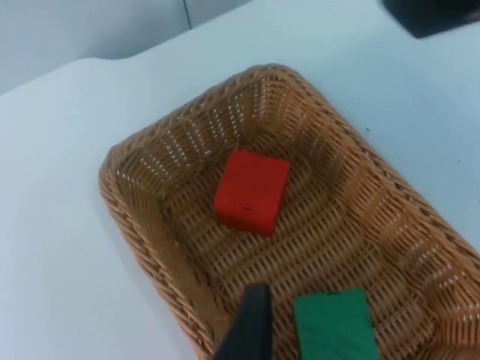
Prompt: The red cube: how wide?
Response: About 0.05 m.

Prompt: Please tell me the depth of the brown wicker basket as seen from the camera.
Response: About 0.39 m.

